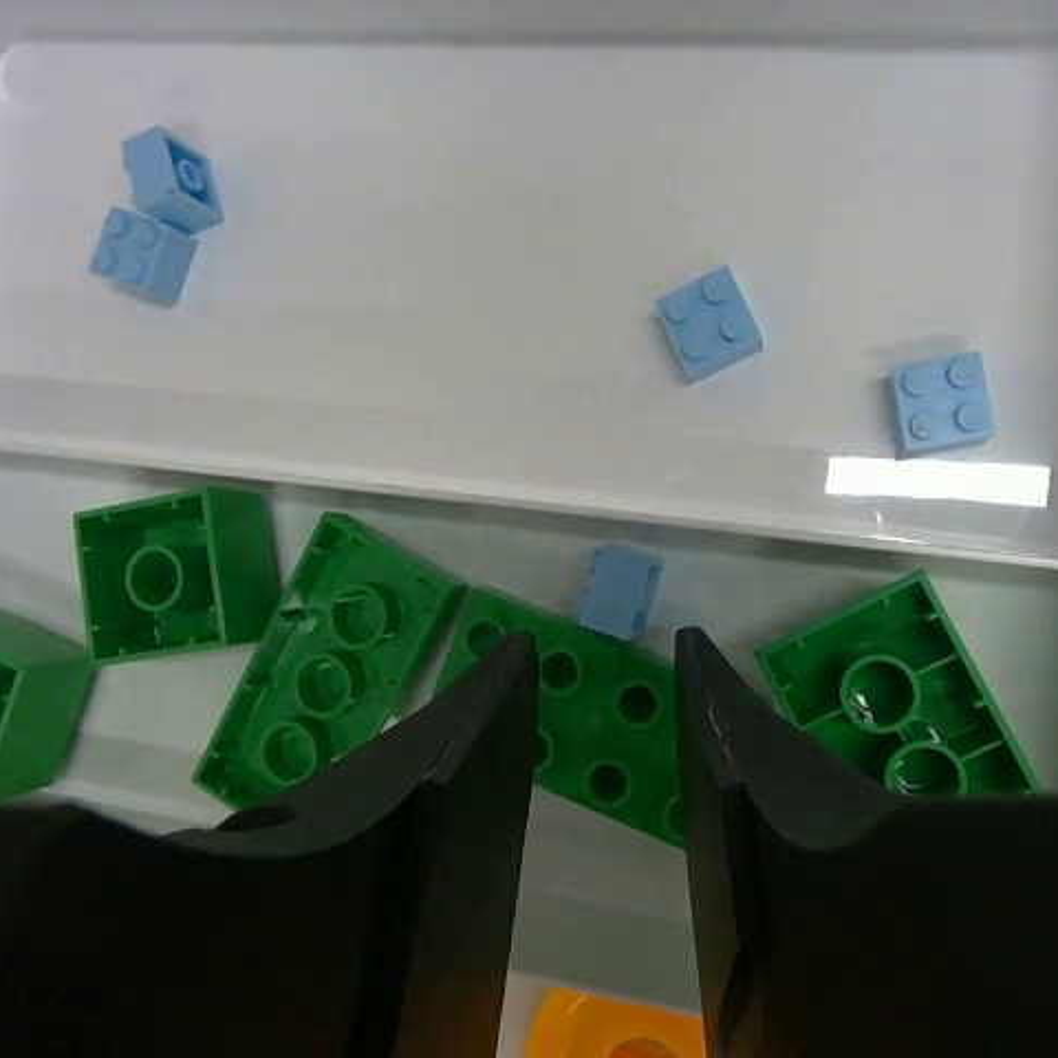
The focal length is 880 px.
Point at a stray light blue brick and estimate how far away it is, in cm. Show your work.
Position in the image: (618, 600)
Endpoints: (609, 633), (632, 548)
Size in the image = √((632 − 609)² + (633 − 548)²) = 88 px
Physical size ≈ 1.6 cm
Depth = focal length × physical size / size in the image = 880 × 1.6 / 88 = 16.0 cm
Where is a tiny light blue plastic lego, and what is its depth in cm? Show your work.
Position in the image: (706, 318)
Endpoints: (689, 284), (728, 366)
Size in the image = √((728 − 689)² + (366 − 284)²) = 91 px
Physical size ≈ 1.7 cm
Depth = focal length × physical size / size in the image = 880 × 1.7 / 91 = 16.4 cm
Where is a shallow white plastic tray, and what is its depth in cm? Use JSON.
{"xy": [470, 192], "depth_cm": 18.6}
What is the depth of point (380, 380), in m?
0.19
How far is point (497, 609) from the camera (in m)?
0.17
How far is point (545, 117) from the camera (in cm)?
18.4
